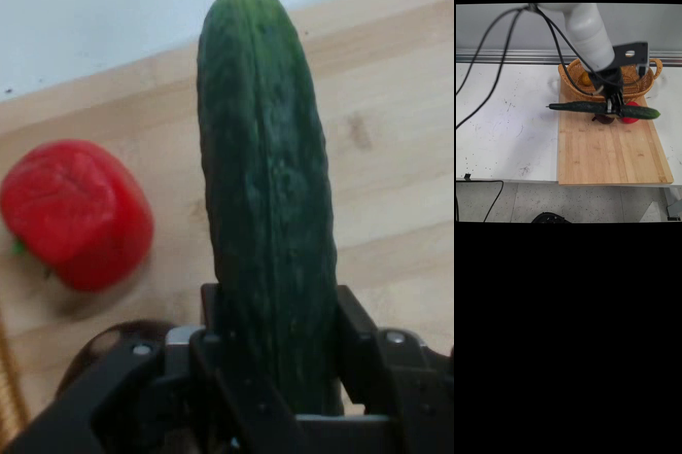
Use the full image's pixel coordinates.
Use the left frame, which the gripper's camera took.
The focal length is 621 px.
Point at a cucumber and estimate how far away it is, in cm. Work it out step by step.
Pixel: (267, 197)
Endpoints: (206, 205), (330, 193)
Span in pixels = sqrt((330 - 206)**2 + (205 - 193)**2) = 125 px
Actual span ~ 3.1 cm
Depth = focal length * actual span / span in pixels = 621 * 3.1 / 125 = 15.4 cm
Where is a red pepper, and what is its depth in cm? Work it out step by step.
Pixel: (78, 214)
Endpoints: (23, 156), (136, 268)
Span in pixels = sqrt((136 - 23)**2 + (268 - 156)**2) = 159 px
Actual span ~ 8.1 cm
Depth = focal length * actual span / span in pixels = 621 * 8.1 / 159 = 31.6 cm
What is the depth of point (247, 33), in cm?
15.6
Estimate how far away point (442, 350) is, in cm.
32.9
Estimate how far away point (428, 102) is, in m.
0.348
